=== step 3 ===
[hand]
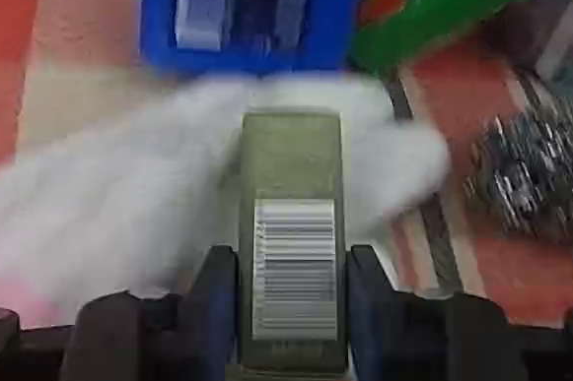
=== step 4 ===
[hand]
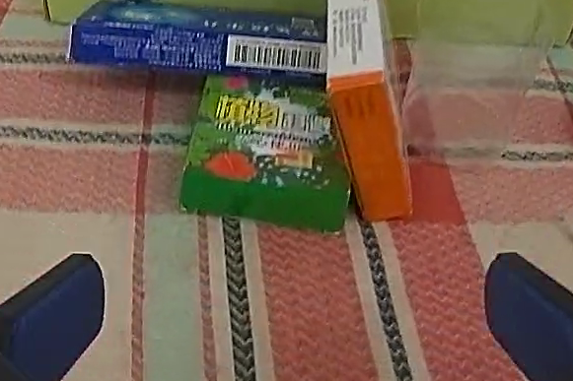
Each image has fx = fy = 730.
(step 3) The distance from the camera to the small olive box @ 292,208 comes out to 5.5 inches.
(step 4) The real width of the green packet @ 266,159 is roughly 2.2 inches.
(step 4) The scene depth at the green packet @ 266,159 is 10.3 inches.
